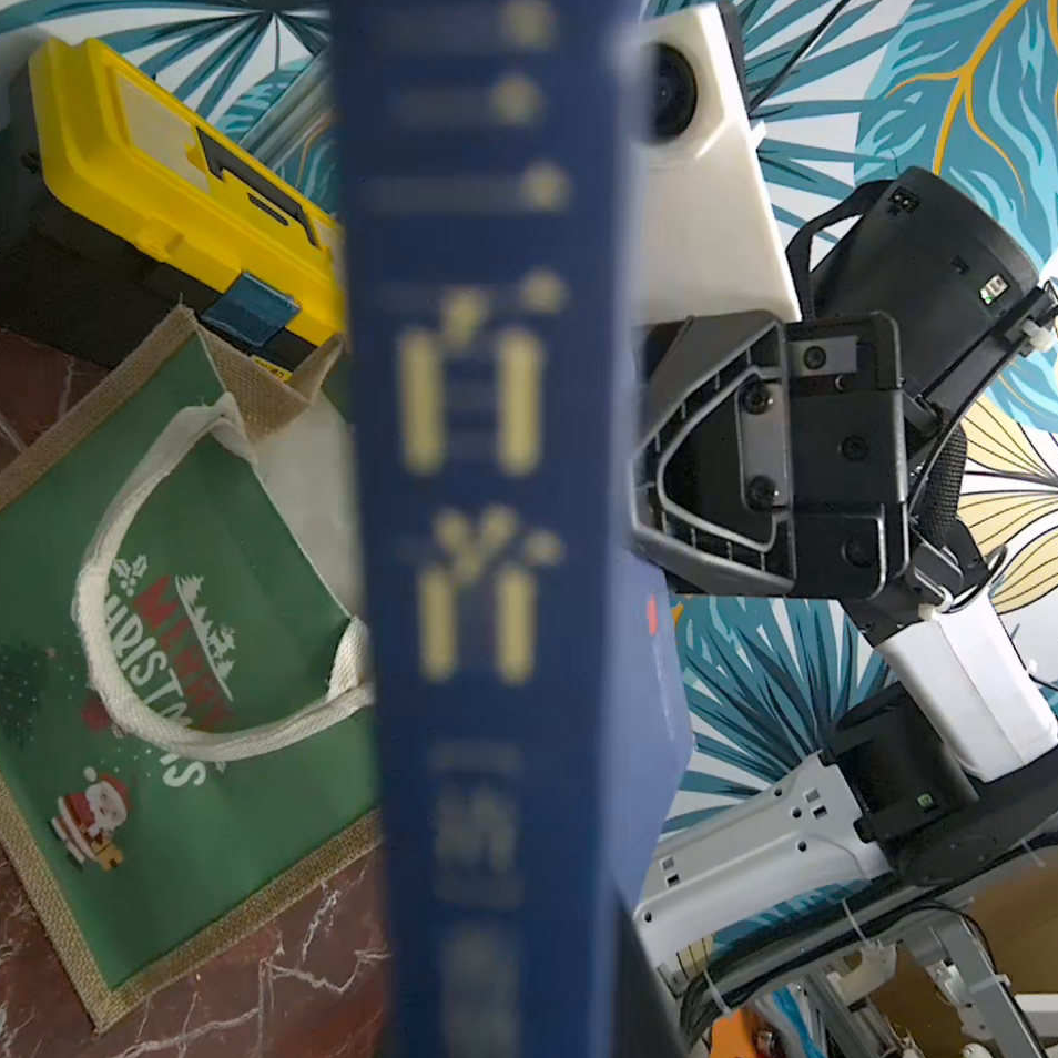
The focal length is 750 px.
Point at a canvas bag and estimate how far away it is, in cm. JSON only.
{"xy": [165, 521], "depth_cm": 37.1}
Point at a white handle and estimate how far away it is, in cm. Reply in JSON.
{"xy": [254, 739], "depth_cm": 34.2}
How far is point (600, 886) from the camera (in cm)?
5.1
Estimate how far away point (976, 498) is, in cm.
71.2
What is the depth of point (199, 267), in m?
0.60
